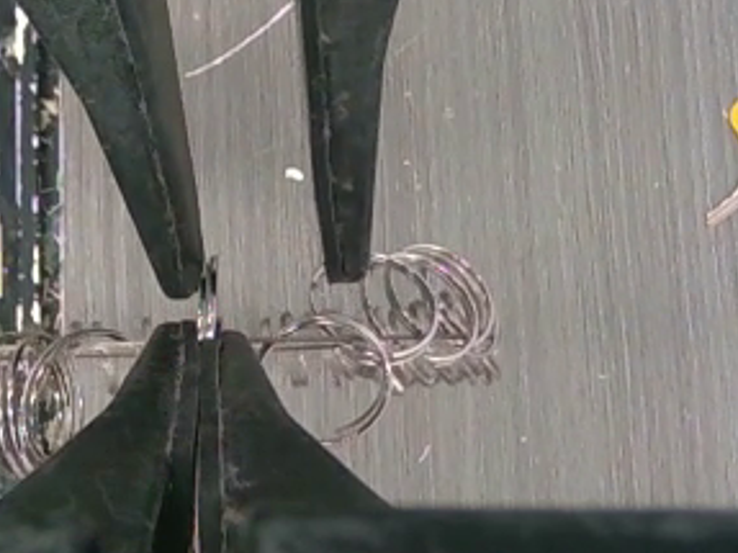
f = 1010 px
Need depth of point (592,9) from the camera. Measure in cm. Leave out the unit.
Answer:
53.9
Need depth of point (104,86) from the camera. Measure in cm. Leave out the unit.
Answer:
12.2
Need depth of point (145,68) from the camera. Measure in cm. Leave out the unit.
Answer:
12.2
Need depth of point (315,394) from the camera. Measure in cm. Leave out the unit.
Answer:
49.7
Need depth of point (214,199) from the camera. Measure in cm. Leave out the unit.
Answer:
49.1
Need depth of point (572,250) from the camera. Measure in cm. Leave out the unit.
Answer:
53.1
